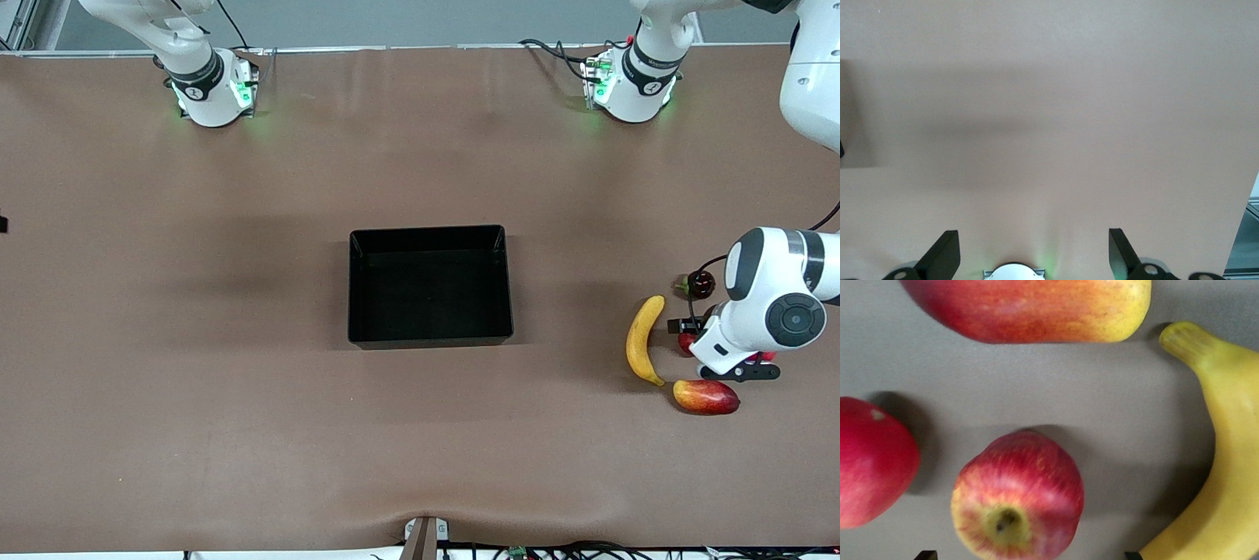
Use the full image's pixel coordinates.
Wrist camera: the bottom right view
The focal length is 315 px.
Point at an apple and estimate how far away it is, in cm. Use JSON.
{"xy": [1018, 498], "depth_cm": 15.0}
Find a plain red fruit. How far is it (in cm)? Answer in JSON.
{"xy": [849, 462], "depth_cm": 16.3}
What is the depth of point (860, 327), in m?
0.20
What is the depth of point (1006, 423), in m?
0.20
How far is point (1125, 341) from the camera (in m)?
0.17
